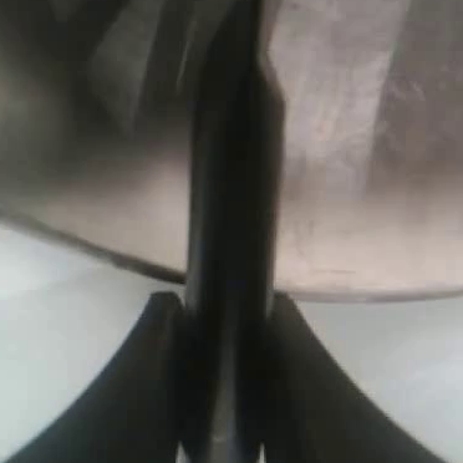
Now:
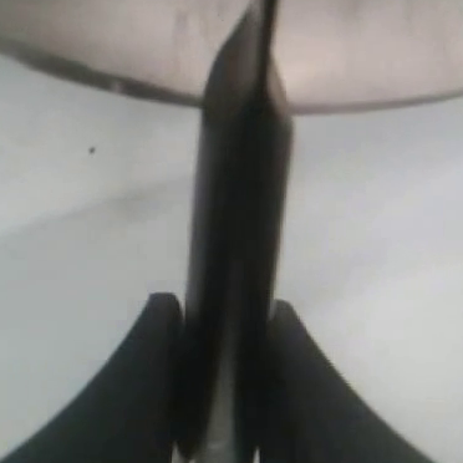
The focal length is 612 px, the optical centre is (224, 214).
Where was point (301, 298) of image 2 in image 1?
hidden
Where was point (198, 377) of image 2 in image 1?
moved
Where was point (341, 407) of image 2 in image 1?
on the gripper
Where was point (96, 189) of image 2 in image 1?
hidden
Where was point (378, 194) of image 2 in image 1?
out of view
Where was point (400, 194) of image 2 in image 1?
out of view
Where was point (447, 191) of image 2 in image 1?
out of view
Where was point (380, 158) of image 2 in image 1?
out of view
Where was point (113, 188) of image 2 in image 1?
hidden
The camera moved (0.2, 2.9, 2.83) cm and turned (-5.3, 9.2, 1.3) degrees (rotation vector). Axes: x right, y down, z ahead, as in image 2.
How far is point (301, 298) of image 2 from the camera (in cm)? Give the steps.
In image 1: hidden, so can't triangulate
Estimated depth ≈ 18.9 cm
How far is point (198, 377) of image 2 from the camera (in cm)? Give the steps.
In image 1: it moved, so can't triangulate
Estimated depth ≈ 10.6 cm
